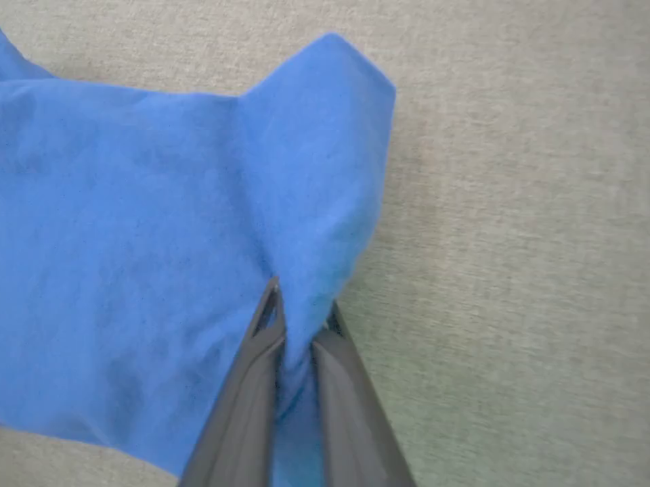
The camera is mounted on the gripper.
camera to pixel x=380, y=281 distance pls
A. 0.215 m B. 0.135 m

B.

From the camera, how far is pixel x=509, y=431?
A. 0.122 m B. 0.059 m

A.

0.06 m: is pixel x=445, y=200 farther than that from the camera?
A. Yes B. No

A.

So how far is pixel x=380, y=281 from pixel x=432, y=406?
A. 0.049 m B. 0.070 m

A.

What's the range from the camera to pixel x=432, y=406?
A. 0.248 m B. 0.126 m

B.

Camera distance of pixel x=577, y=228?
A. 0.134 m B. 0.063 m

A.

